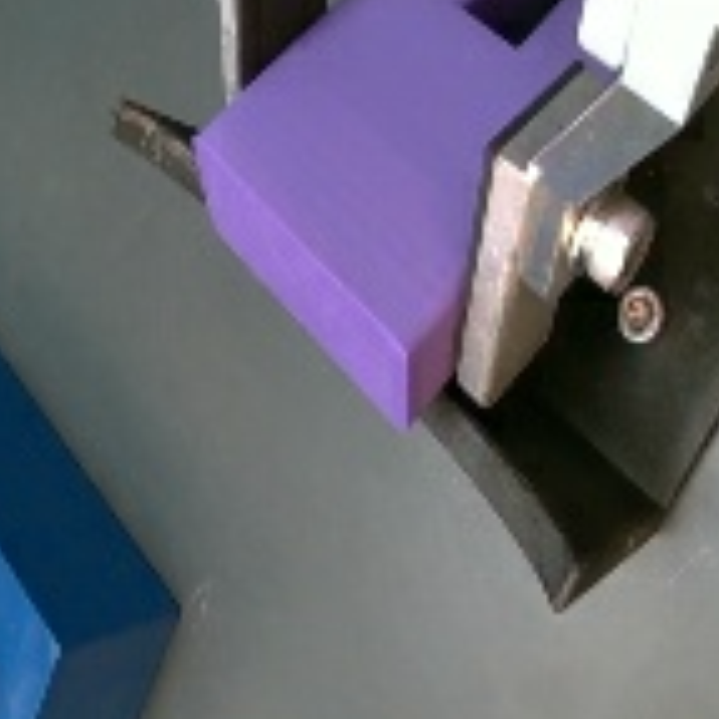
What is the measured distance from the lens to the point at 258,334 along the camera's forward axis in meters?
0.244

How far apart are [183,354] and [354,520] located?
75 mm

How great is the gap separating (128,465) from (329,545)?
0.084 m

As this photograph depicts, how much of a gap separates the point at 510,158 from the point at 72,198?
0.724 feet

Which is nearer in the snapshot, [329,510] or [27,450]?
[329,510]

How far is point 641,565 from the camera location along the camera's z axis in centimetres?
18.5

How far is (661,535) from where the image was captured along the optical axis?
0.602ft

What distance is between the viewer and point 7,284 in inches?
12.11

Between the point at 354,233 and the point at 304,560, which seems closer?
the point at 354,233

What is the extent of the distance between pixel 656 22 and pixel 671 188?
8.6 centimetres

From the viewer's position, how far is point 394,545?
8.60 inches

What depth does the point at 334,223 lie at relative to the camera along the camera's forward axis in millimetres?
137

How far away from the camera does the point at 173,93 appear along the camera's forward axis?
10.39 inches

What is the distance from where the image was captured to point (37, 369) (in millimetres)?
297

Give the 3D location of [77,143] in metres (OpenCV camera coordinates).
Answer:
(-0.104, -0.060, 0.288)

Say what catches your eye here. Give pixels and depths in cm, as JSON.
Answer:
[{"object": "dark fixture", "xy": [666, 444], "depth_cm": 17.7}]

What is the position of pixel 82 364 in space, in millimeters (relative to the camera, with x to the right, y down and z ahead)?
(-101, 1, 284)

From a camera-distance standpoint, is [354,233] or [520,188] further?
[354,233]
